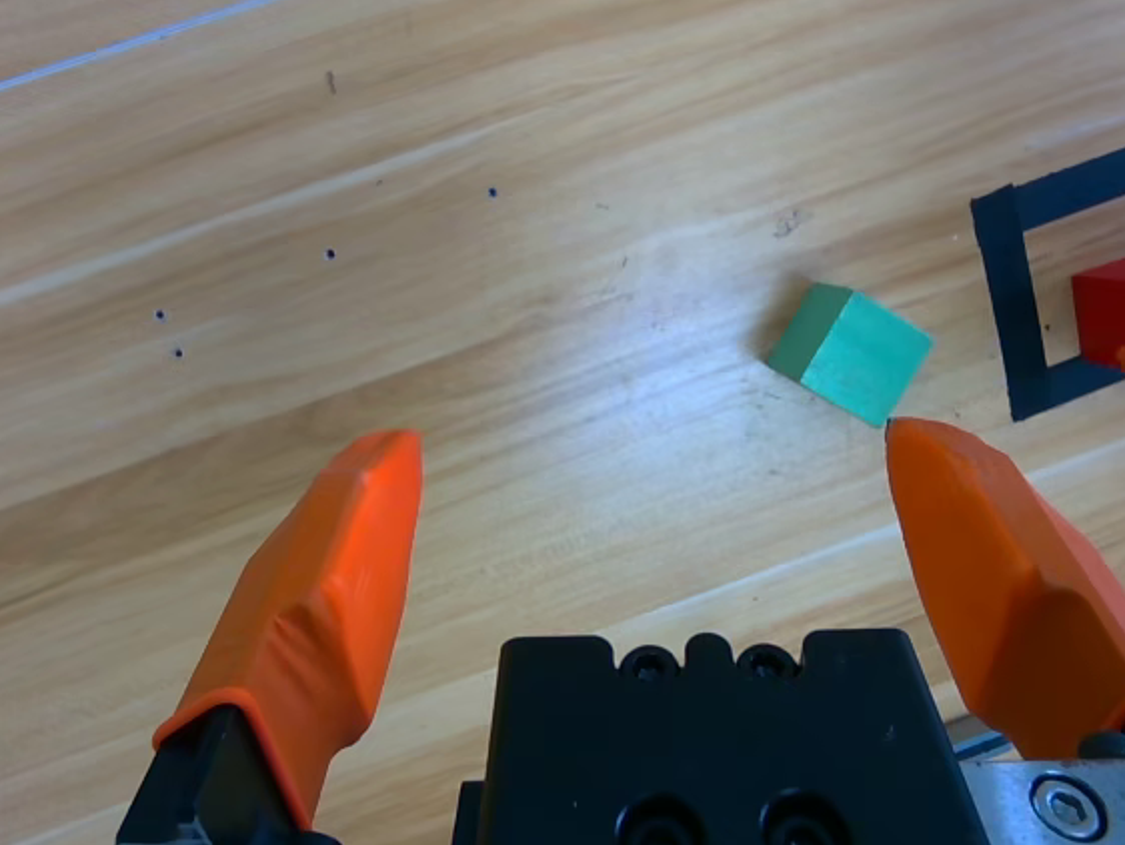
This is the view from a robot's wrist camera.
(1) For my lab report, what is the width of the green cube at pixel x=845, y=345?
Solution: 5.1cm.
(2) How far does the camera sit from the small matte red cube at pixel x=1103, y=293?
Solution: 32.7cm.
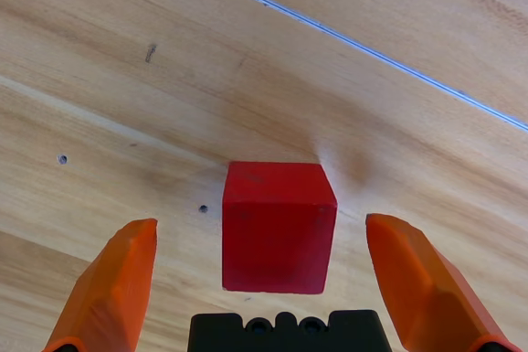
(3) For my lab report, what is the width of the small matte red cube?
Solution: 3.9cm.
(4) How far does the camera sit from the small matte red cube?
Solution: 12.3cm.
